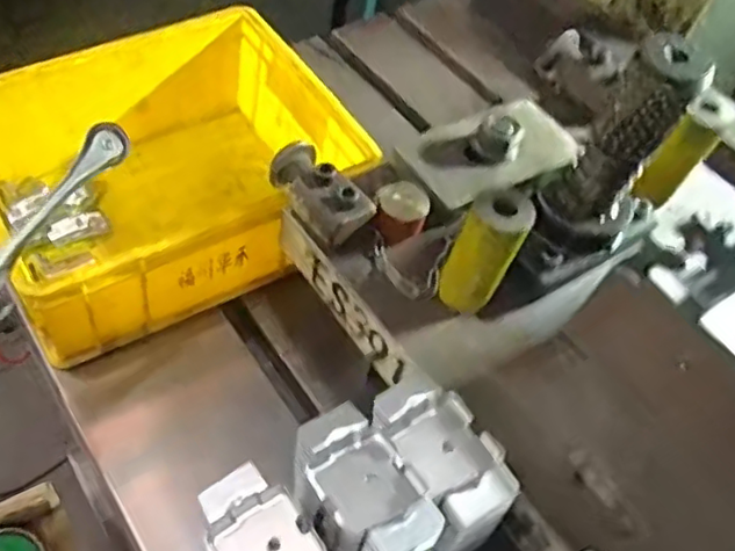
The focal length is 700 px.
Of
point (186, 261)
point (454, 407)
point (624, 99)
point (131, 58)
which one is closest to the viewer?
point (454, 407)

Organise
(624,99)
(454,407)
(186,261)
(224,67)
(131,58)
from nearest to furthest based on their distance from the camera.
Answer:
1. (454,407)
2. (624,99)
3. (186,261)
4. (131,58)
5. (224,67)

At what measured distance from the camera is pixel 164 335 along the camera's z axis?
25.09 inches

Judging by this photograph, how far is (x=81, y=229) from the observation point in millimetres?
678

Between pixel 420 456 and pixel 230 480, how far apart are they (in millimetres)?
115

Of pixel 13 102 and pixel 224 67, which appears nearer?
pixel 13 102

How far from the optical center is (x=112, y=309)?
587mm

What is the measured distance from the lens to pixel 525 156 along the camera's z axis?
2.082ft

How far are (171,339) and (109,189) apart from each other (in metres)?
0.184

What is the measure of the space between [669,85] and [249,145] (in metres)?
0.456

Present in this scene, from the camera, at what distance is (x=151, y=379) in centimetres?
60.3

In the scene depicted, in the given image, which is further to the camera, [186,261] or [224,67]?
[224,67]

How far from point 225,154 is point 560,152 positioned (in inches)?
13.43

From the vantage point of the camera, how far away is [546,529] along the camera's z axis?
480 millimetres

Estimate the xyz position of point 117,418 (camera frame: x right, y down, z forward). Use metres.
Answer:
(-0.219, 0.124, 0.578)

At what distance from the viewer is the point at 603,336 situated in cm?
51.8

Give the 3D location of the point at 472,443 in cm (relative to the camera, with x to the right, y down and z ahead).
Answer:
(5.9, 10.2, 43.6)

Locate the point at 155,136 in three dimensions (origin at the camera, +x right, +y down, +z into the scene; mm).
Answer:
(-244, -158, 773)

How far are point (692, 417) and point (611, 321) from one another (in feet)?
0.249

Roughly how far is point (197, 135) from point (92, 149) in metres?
0.352

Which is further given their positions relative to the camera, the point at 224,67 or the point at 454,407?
the point at 224,67

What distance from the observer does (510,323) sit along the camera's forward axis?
1.829 feet

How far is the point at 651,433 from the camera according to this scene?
498mm
